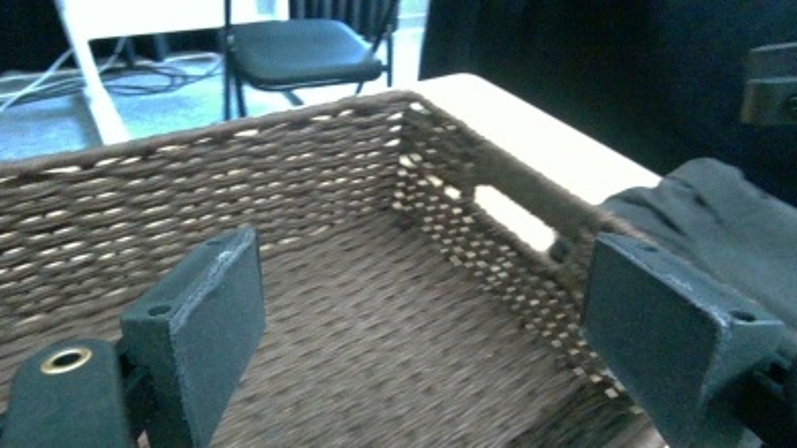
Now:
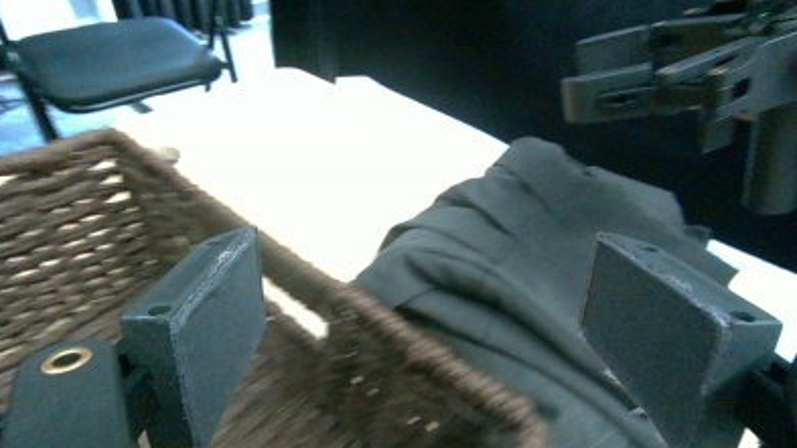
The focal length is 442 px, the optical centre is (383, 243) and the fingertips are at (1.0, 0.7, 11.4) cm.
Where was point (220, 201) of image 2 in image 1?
[501, 148]
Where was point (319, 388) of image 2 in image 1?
[518, 314]
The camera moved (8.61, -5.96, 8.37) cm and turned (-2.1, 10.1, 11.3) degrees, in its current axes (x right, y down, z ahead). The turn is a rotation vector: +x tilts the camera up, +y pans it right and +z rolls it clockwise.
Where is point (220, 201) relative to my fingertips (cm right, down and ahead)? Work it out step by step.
In image 1: (501, 148)
Lens distortion: small
With the camera's turn undone = (501, 148) rotated by (2.1, -10.1, -11.3) degrees = (400, 120)
Shift in x = 400 − 220 = 180 px
Pixels from centre = 400 − 383 = 17 px
Depth = (focal length × move right − pixels from centre × move ahead) ÷ shift = (442 × 8.61 − 17 × 8.37) ÷ 180 = (3805.62 − 142.29) ÷ 180 = 3663.33 ÷ 180 = 20.4 cm
Right of the camera = (x − centre x) × depth ÷ focal length = (220 − 383) × 20.4 ÷ 442 = -7.5 cm
Down from the camera = (y − centre y) × depth ÷ focal length = (201 − 243) × 20.4 ÷ 442 = -1.9 cm
From the fingertips = (right, down, depth) − fingertips = (-7.5, -1.9, 20.4) − (1.0, 0.7, 11.4) = (-8.5, -2.6, 9.0) cm
Between the fingers? no
